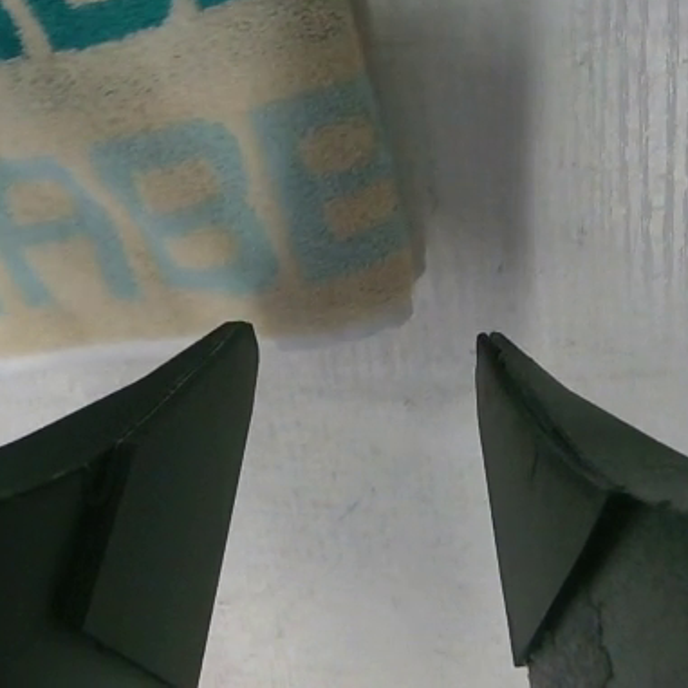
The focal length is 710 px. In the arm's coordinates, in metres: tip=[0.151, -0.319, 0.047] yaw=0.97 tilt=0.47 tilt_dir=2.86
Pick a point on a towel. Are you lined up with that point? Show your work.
Towel: at (156, 159)
Where the gripper would land: (383, 290)
Error right in the picture ≈ -0.052 m
Error up in the picture ≈ 0.031 m
Picture right, in the arm's axes = (cos(yaw), sin(yaw)) = (cos(0.97), sin(0.97)) = (0.565, 0.825)
Picture up, in the arm's axes = (-sin(yaw), cos(yaw)) = (-0.825, 0.565)
Move = error right × picture right + error up × picture up = -0.052 × (0.565, 0.825) + 0.031 × (-0.825, 0.565) = (-0.055, -0.025) m
Target = tip + move = (0.151, -0.319) + (-0.055, -0.025) = (0.096, -0.344) m
Length of the move = √((-0.055)² + (-0.025)²) = 0.060 m
Lined up (within 0.02 m)? 0.060 ≥ 0.02, so no
